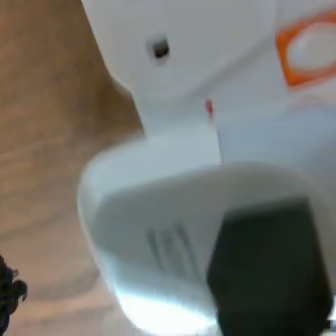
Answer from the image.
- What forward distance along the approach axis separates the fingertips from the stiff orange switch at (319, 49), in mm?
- Estimated 17 mm.
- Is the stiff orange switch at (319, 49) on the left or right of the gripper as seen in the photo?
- Right, judging by the image.
